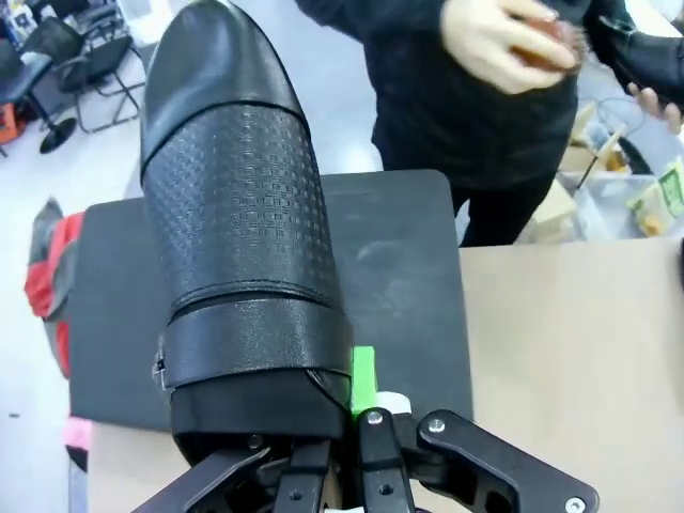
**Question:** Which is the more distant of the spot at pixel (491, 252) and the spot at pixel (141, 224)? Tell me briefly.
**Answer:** That's the spot at pixel (491, 252).

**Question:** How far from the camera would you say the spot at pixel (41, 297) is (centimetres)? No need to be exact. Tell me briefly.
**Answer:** The camera is 71 cm from the spot at pixel (41, 297).

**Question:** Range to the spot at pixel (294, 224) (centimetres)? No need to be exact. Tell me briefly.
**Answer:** Looks like 12 cm.

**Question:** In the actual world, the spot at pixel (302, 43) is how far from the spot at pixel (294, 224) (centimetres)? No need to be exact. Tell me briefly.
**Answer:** Around 273 cm.

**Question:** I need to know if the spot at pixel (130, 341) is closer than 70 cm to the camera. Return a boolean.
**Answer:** True

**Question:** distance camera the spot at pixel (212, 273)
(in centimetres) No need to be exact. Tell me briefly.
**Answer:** Maybe 11 cm.

